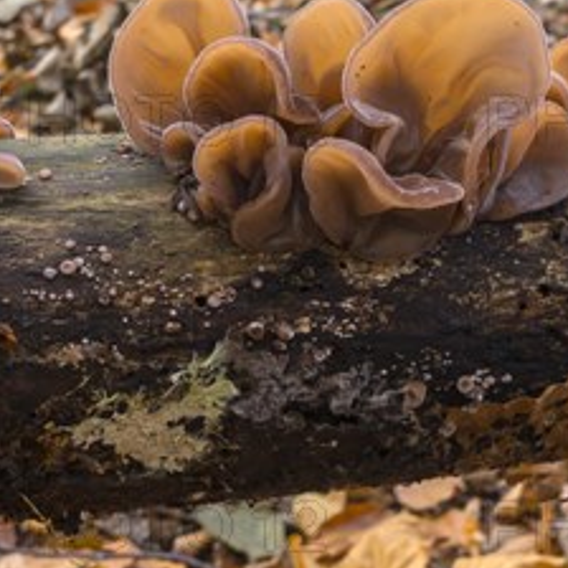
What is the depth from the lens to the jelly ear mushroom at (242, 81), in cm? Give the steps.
Edges: (184, 107), (314, 108)
Actual size across the view ≈ 3.4 cm
Apparent size = √((314 − 184)² + (108 − 107)²) = 130 px
Focal length ≈ 2510 px
Depth = focal length × actual size ÷ apparent size = 2510 × 3.4 ÷ 130 = 65.6 cm
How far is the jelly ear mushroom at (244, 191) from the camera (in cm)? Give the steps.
Edges: (252, 114), (252, 250)
Actual size across the view ≈ 3.5 cm
Apparent size = 250 − 114 = 136 px
Depth = focal length × actual size ÷ apparent size = 2510 × 3.5 ÷ 136 = 64.6 cm
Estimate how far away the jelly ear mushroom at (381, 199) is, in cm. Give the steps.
Edges: (302, 158), (462, 222)
Actual size across the view ≈ 4.3 cm
Apparent size = √((462 − 302)² + (222 − 158)²) = 172 px
Depth = focal length × actual size ÷ apparent size = 2510 × 4.3 ÷ 172 = 62.8 cm
